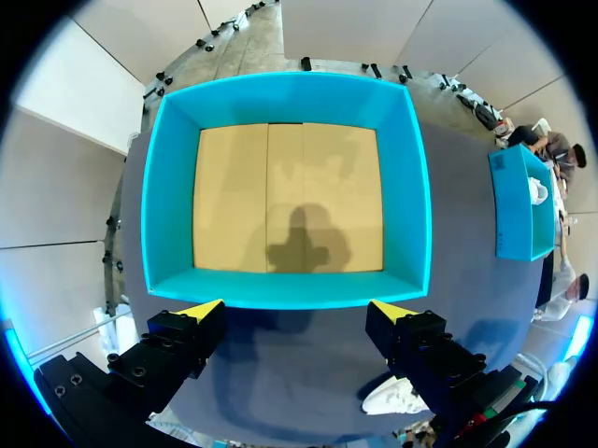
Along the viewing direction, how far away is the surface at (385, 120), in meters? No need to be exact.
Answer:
0.29 meters
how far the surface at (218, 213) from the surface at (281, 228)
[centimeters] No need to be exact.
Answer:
12 centimeters
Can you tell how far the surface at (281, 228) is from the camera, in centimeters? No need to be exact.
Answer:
34 centimeters
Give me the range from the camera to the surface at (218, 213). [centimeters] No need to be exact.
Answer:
34 centimeters
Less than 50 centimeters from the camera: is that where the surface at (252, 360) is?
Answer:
Yes
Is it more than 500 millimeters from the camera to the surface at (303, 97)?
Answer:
No
